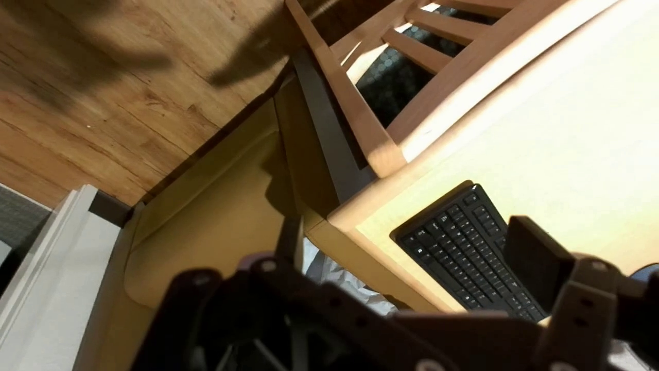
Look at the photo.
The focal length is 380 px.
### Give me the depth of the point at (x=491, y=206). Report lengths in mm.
I'd estimate 532 mm.

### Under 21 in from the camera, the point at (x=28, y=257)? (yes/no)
no

